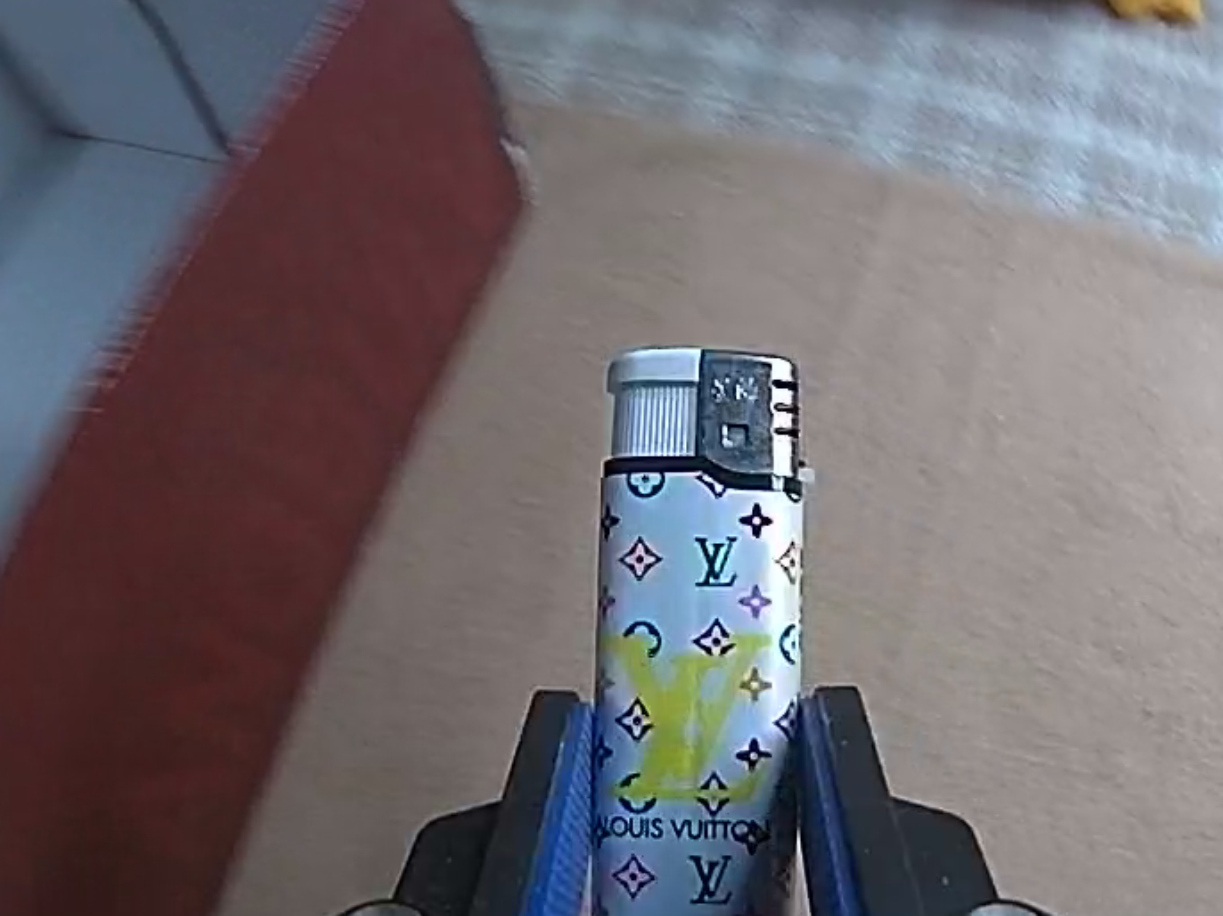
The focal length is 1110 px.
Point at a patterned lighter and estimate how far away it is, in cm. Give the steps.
Position in the image: (701, 517)
Edges: (595, 700), (799, 706)
Span in pixels = sqrt((799 - 595)**2 + (706 - 700)**2) = 204 px
Physical span ~ 2.1 cm
Distance from the camera = focal length * physical span / span in pixels = 1110 * 2.1 / 204 = 11.4 cm
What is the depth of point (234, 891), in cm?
21.3
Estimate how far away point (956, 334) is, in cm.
25.5
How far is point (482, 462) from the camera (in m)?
0.25
